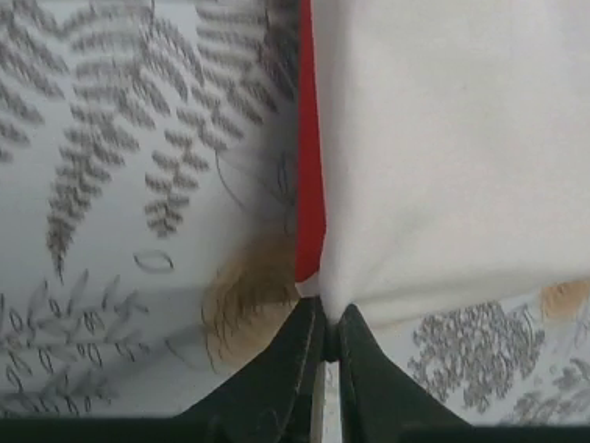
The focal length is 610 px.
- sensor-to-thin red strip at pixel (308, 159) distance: 14 cm
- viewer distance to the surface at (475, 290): 19 cm
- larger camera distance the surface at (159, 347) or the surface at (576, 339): The surface at (576, 339)
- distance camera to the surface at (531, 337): 24 cm
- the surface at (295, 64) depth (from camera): 14 cm
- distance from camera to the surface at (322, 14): 13 cm
